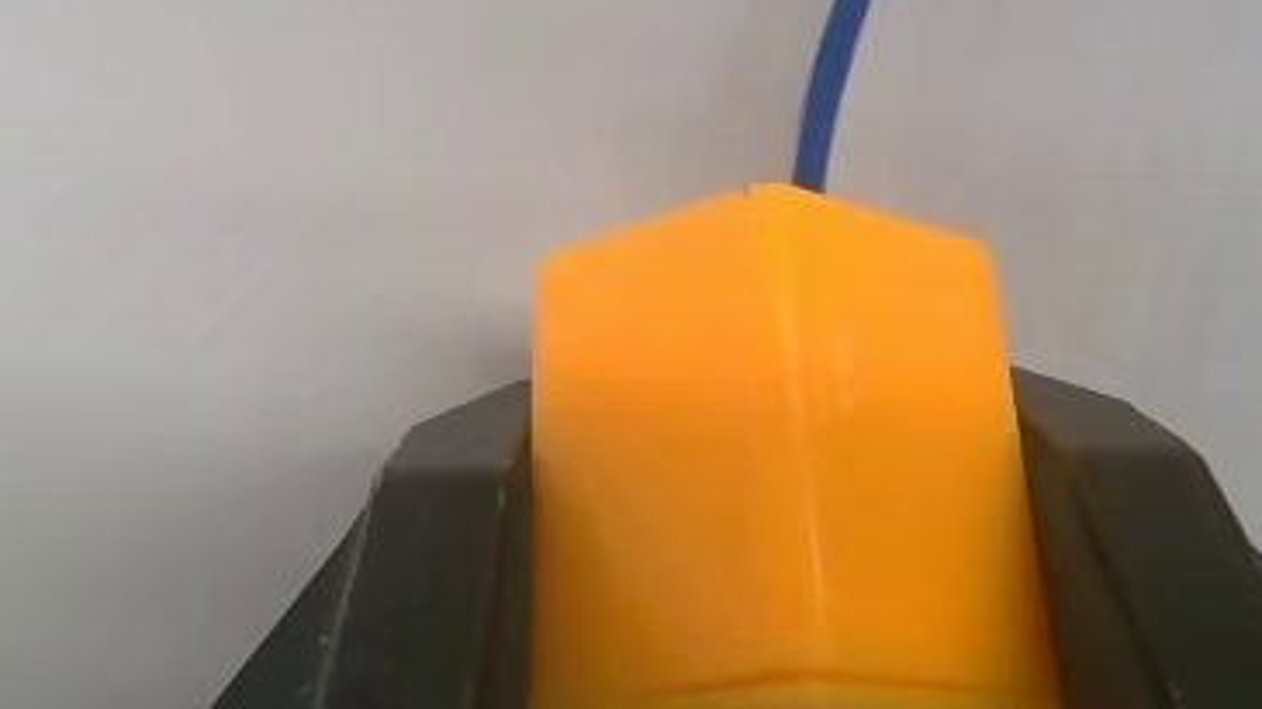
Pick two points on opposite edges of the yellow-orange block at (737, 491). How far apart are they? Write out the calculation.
Actual span ≈ 2.9 cm
Edges: (534, 491), (1025, 491)
Span in the image = 1025 - 534 = 491 px
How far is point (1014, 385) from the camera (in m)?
0.09
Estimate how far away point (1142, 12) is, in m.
0.12
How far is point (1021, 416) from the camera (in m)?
0.08
